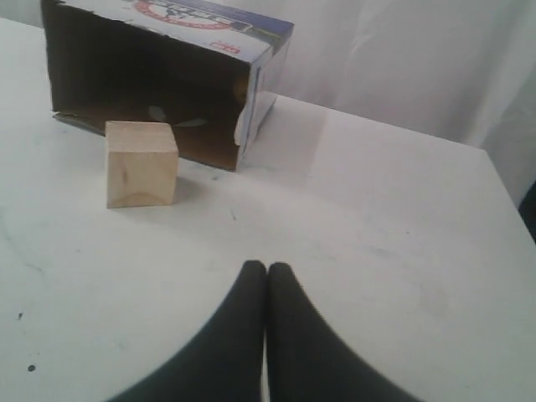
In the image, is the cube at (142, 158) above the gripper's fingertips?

yes

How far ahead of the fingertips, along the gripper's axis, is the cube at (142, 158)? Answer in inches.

9.9 inches

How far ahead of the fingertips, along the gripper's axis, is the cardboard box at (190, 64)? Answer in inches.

14.1 inches

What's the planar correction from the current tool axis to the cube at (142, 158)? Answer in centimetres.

left: 10.7 centimetres / down: 3.5 centimetres

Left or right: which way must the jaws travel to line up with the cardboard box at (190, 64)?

left

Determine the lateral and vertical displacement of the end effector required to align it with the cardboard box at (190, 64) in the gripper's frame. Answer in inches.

left: 3.0 inches / up: 1.4 inches

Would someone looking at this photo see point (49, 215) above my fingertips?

yes

